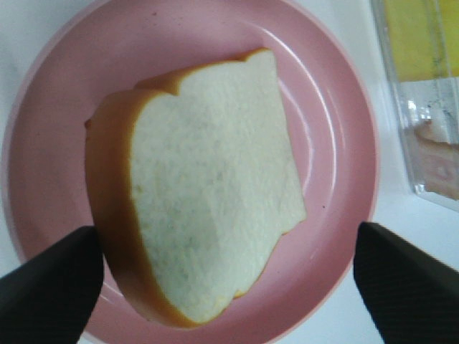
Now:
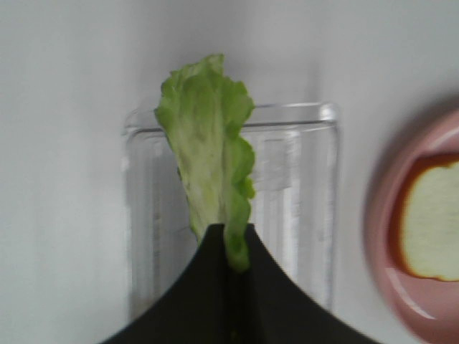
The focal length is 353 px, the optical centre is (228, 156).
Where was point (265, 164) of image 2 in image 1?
out of view
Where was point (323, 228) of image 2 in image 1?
out of view
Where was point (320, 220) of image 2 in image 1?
out of view
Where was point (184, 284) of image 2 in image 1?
on the gripper
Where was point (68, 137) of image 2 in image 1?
out of view
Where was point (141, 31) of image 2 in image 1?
out of view
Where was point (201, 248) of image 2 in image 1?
on the gripper
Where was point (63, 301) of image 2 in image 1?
out of view
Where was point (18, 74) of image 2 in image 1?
out of view
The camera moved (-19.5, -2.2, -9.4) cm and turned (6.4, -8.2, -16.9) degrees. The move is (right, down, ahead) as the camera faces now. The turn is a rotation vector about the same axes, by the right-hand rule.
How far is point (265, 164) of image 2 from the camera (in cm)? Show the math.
Same point in image 1: out of view, so can't triangulate
Depth ≈ 26.9 cm
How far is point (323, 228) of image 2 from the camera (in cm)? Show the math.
Same point in image 1: out of view, so can't triangulate
Depth ≈ 28.7 cm
